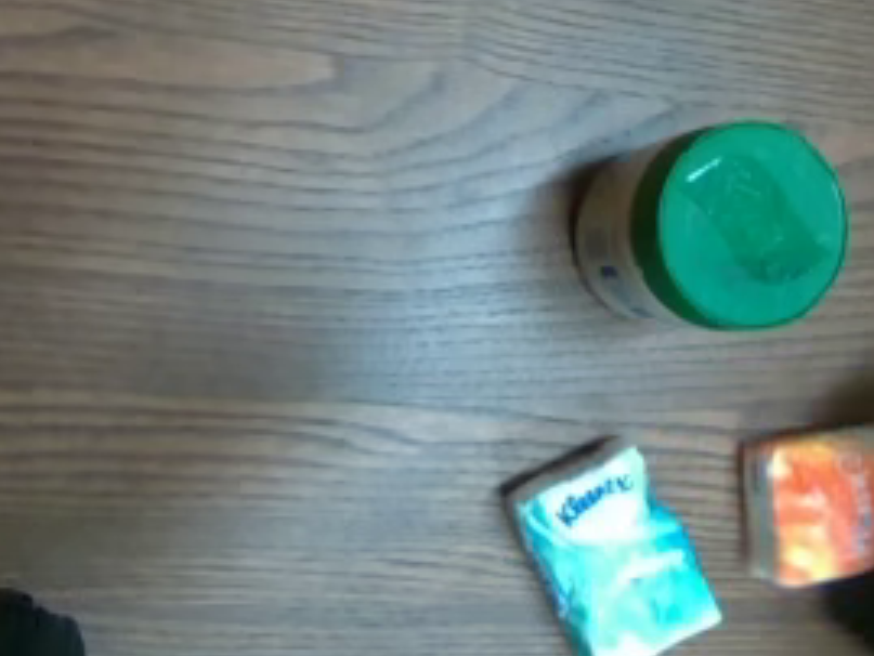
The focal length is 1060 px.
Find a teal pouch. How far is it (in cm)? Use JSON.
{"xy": [605, 540], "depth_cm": 36.9}
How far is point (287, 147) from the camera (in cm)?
37.1
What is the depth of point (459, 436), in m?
0.387
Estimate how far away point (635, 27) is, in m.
0.406
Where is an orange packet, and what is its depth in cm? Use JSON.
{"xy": [846, 495], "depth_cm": 40.3}
